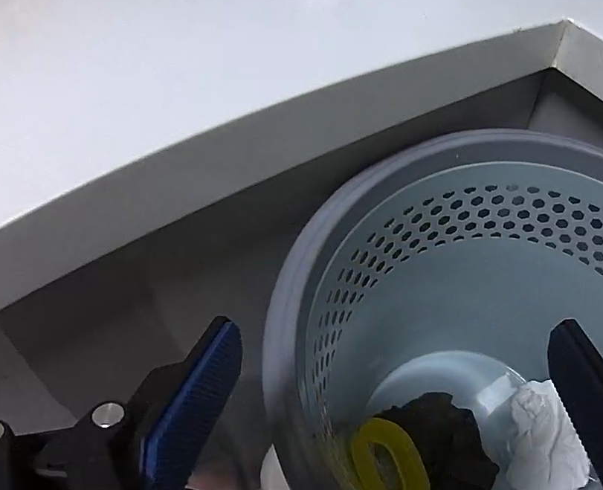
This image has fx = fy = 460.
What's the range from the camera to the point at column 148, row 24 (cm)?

roughly 21.7 cm

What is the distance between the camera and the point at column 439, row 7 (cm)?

roughly 21.4 cm

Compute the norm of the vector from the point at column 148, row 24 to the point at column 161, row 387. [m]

roughly 0.202 m

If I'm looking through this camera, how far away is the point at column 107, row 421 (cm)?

roughly 7.6 cm

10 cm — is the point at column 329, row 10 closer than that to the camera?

no

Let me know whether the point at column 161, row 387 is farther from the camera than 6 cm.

yes

